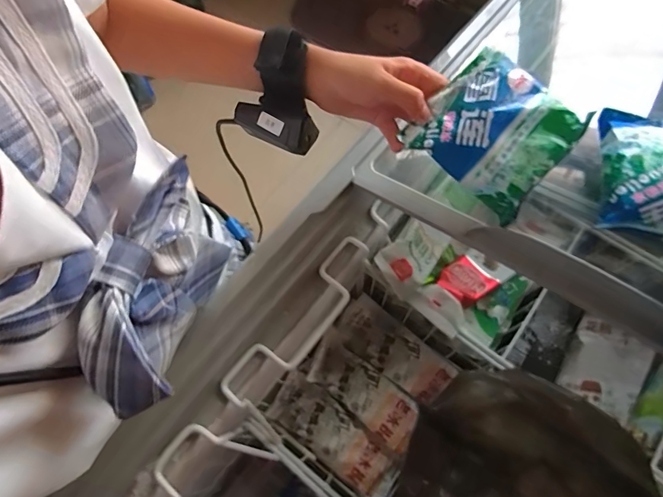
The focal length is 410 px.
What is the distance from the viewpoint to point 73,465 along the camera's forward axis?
0.226 meters

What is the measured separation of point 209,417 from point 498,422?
0.804ft

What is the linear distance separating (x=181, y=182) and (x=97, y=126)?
0.065 metres

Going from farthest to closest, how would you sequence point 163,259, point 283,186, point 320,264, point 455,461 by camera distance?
point 283,186
point 320,264
point 455,461
point 163,259

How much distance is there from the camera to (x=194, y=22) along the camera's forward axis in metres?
0.318

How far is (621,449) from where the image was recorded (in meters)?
0.361

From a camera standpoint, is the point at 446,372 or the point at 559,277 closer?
the point at 559,277

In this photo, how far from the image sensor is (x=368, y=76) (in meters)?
0.309

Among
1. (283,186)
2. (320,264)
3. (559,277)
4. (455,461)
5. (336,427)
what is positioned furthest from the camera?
(283,186)

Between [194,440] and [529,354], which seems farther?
[529,354]

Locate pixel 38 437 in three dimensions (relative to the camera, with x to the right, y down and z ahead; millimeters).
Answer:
(-146, 94, 204)

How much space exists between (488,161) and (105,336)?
10.77 inches

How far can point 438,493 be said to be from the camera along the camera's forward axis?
334mm

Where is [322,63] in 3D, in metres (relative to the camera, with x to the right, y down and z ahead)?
(-0.007, -0.145, 0.321)

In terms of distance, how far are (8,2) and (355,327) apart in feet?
1.482

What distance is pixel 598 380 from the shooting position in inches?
20.02

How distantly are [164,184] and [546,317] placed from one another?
51.8 cm

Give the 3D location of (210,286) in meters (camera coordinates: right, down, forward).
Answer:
(-0.095, 0.029, 0.320)

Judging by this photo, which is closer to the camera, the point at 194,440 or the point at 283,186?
the point at 194,440

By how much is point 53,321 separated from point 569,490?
0.374m

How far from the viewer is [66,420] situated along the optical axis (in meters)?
0.224

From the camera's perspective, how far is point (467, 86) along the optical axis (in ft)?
1.048

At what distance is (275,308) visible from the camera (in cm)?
38.2
